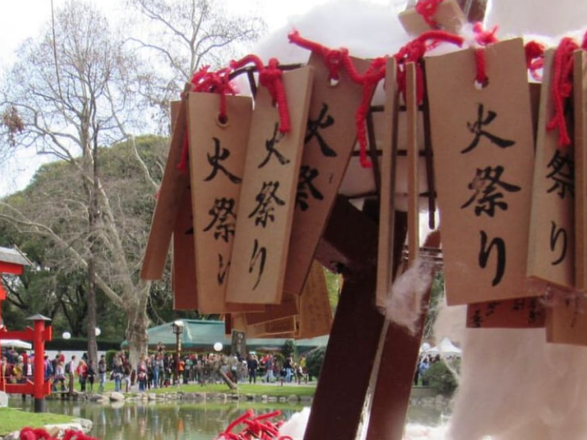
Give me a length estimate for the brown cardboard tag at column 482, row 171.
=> 145 mm.
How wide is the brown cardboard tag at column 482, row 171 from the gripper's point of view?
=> 55 mm.
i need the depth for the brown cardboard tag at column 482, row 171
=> 741 mm.
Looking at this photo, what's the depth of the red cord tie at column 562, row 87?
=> 720 mm.
